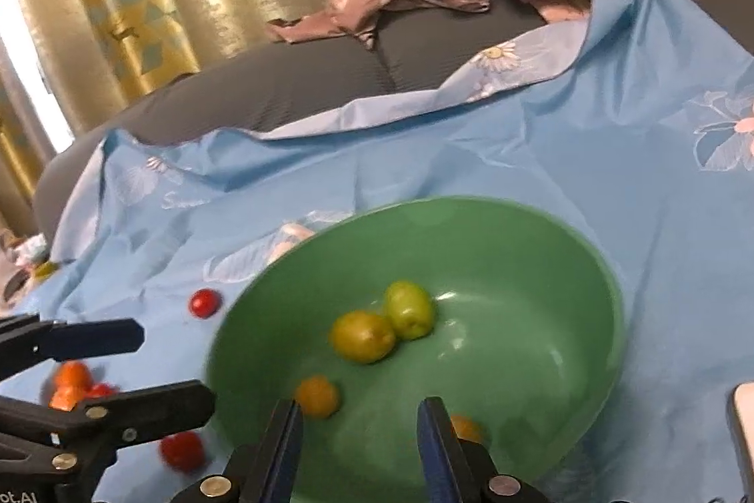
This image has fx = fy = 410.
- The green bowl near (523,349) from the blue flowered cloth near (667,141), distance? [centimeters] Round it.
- 36 centimeters
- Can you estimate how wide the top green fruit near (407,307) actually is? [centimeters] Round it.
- 3 centimeters
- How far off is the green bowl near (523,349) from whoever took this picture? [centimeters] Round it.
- 22 centimeters
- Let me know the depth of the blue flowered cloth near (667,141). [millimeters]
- 351 millimeters
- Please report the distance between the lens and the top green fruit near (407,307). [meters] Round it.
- 0.25 meters
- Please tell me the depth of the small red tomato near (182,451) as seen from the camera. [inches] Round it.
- 9 inches
